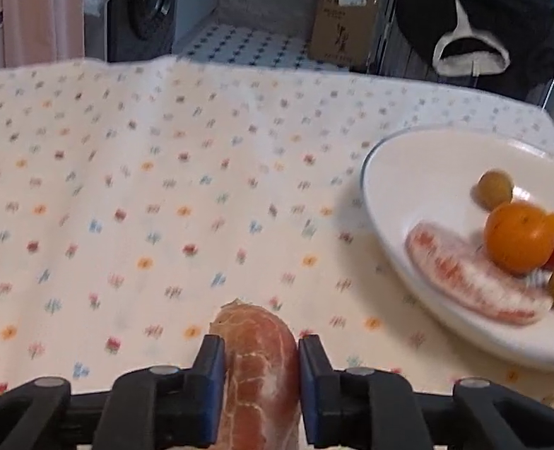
Operator: What's the depth to the surface at 403,13? (in millimeters) Reply in plain English.
Robot: Looks like 1095 mm.
Operator: If I'm looking through this camera, how far away is the surface at 88,239? (in millimeters) Reply in plain English.
Robot: 258 mm from the camera.
Operator: In terms of distance from the camera, does the surface at 44,191 exceed the surface at 366,77? Write 1 for yes and 0 for no.
Robot: 0
Operator: Which has the larger distance to the camera, the surface at 361,30 or the surface at 313,78? Reply in plain English.
Robot: I think the surface at 361,30.
Operator: Compute the norm of the vector from the surface at 361,30 to the surface at 313,78. (in millimeters) Reply in plain English.
Robot: Somewhere around 2018 mm.
Operator: Distance of the surface at 246,56 from the lens? (in millimeters) Reply in plain English.
Robot: Roughly 2347 mm from the viewpoint.
